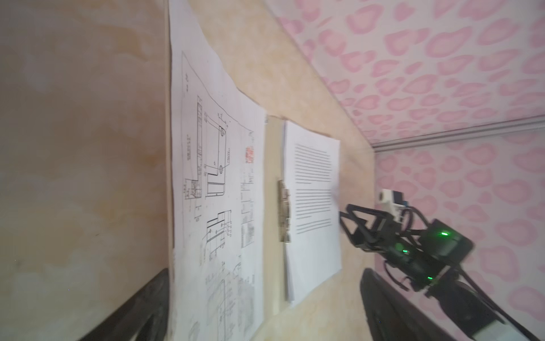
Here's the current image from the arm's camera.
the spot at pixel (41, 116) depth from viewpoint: 0.14m
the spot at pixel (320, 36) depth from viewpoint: 0.44m
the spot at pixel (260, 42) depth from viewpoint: 0.34m
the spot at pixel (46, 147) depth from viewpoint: 0.14m
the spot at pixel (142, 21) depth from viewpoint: 0.20m
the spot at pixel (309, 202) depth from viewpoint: 0.40m
